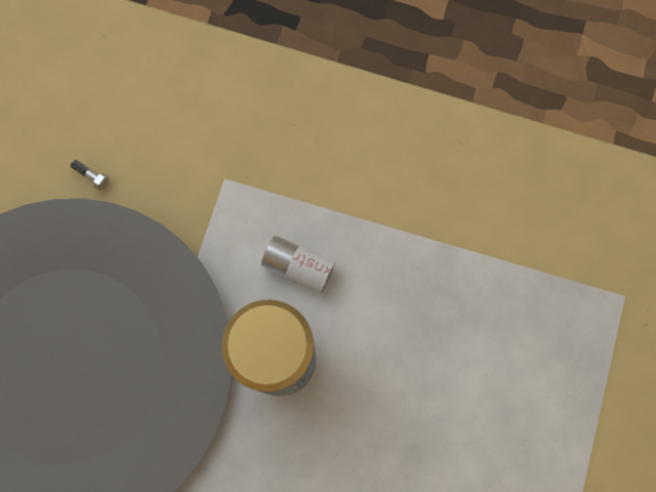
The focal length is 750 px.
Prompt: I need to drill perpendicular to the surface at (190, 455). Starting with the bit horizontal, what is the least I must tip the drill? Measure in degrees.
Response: 82°

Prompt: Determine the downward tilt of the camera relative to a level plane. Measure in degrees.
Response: 77°

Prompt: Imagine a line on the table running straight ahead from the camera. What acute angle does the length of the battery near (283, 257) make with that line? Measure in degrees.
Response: 66°

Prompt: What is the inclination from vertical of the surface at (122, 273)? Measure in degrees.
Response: 72°

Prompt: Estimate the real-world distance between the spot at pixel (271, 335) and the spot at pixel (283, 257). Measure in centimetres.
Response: 12.8cm

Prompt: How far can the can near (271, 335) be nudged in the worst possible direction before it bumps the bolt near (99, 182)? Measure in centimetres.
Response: 16.7cm

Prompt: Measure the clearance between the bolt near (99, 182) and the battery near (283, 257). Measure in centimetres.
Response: 13.8cm

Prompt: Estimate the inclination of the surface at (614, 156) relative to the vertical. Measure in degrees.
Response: 90°

